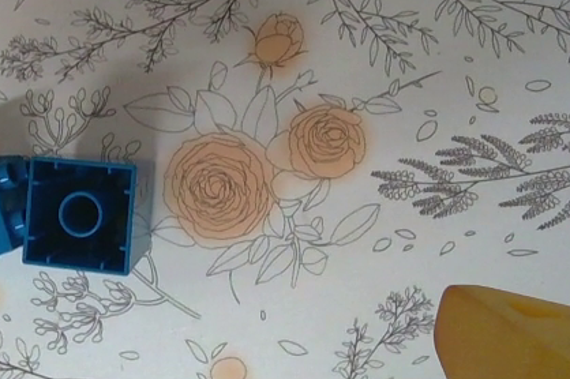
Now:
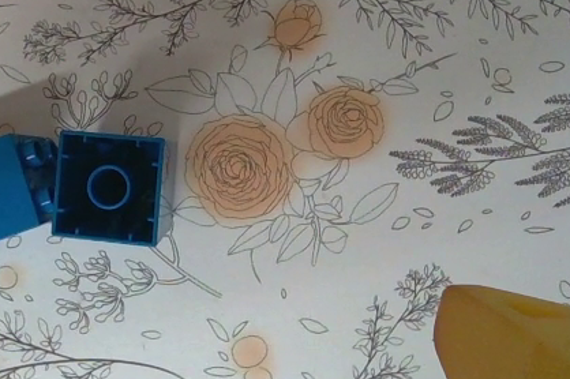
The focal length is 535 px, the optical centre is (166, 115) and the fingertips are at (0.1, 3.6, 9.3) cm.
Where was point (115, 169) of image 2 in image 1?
[86, 196]
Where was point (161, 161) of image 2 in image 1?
[133, 188]
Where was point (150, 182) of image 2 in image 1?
[122, 210]
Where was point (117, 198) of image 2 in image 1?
[89, 225]
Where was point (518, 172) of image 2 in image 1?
[502, 193]
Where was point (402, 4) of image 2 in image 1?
[386, 20]
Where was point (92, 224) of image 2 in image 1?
[63, 251]
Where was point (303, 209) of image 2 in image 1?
[283, 230]
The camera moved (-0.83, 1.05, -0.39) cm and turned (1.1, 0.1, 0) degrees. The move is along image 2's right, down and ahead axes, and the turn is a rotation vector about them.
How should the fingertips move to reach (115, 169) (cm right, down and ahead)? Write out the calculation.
In image 1: (86, 196)
Lens distortion: small
With the camera's turn undone = (86, 196) rotated by (-1.1, -0.1, 0) degrees = (85, 207)
Disparity in y = 207 − 169 = 38 px
Pixels from centre = 207 − 115 = 92 px
Depth = (focal length × move down − pixels from centre × move ahead) ÷ disparity = (535 × 1.05 − 92 × (-0.39)) ÷ 38 = (561.75 − (-35.88)) ÷ 38 = 597.63 ÷ 38 = 15.7 cm
Right of the camera = (x − centre x) × depth ÷ focal length = (115 − 166) × 15.7 ÷ 535 = -1.5 cm
Down from the camera = (y − centre y) × depth ÷ focal length = (169 − 115) × 15.7 ÷ 535 = 1.6 cm
Offset = (right, down, depth) − fingertips = (-1.5, 1.6, 15.7) − (0.1, 3.6, 9.3) = (-1.6, -2.0, 6.4) cm
Would closing now pinch that exact spot? no
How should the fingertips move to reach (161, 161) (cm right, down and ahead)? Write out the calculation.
In image 1: (133, 188)
Lens distortion: small
With the camera's turn undone = (133, 188) rotated by (-1.1, -0.1, 0) degrees = (132, 198)
Disparity in y = 198 − 161 = 37 px
Pixels from centre = 198 − 115 = 83 px
Depth = (focal length × move down − pixels from centre × move ahead) ÷ disparity = (535 × 1.05 − 83 × (-0.39)) ÷ 37 = (561.75 − (-32.37)) ÷ 37 = 594.12 ÷ 37 = 16.1 cm
Right of the camera = (x − centre x) × depth ÷ focal length = (161 − 166) × 16.1 ÷ 535 = -0.2 cm
Down from the camera = (y − centre y) × depth ÷ focal length = (161 − 115) × 16.1 ÷ 535 = 1.4 cm
Offset = (right, down, depth) − fingertips = (-0.2, 1.4, 16.1) − (0.1, 3.6, 9.3) = (-0.3, -2.2, 6.8) cm
Would closing now pinch that exact spot? no
